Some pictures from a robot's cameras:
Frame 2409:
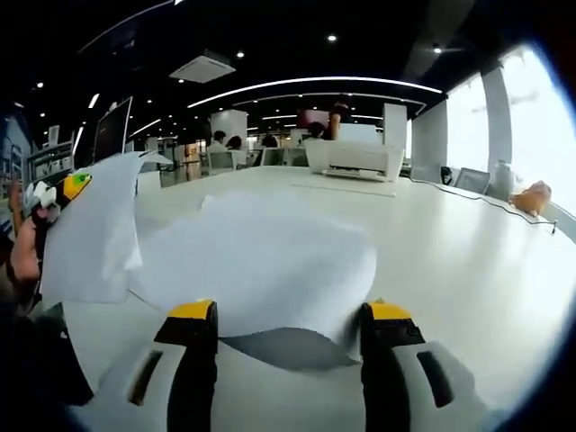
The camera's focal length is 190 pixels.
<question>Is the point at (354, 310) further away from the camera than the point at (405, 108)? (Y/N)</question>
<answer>N.</answer>
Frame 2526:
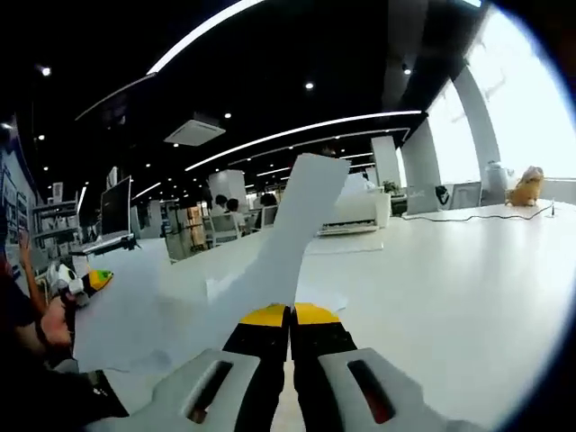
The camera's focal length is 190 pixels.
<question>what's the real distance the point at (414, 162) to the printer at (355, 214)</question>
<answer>They're about 5.568 meters apart.</answer>
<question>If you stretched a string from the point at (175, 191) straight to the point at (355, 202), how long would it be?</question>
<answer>It's about 5.341 meters.</answer>
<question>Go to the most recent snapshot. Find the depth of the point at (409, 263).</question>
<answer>Roughly 0.345 meters.</answer>
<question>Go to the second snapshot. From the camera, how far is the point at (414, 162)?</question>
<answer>The camera is 4.715 meters from the point at (414, 162).</answer>
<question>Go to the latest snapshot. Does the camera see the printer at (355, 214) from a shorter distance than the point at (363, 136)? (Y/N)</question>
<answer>Y.</answer>
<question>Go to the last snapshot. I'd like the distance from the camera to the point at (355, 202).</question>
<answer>Approximately 0.769 meters.</answer>
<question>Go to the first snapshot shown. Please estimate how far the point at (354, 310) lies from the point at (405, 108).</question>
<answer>Just about 6.253 meters.</answer>
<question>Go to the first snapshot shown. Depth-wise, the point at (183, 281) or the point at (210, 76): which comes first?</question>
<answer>The point at (183, 281) is in front.</answer>
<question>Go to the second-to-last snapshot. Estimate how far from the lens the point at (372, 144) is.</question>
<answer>Around 0.658 meters.</answer>
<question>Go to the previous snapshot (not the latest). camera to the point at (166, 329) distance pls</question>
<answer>It's 0.066 meters away.</answer>
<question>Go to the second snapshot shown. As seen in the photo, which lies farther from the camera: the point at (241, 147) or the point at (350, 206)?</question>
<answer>The point at (241, 147) sits farther back.</answer>
